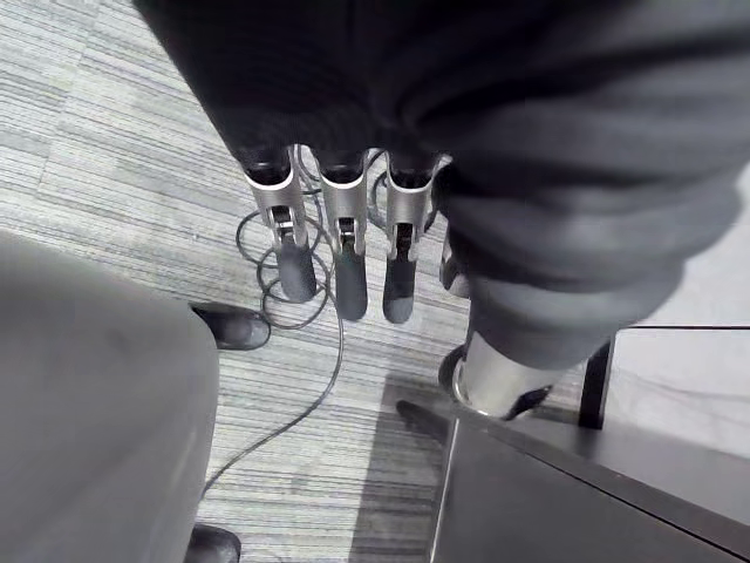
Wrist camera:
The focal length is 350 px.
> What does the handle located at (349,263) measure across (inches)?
Approx. 0.5 inches.
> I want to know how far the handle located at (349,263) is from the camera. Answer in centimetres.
Approx. 15.2 centimetres.
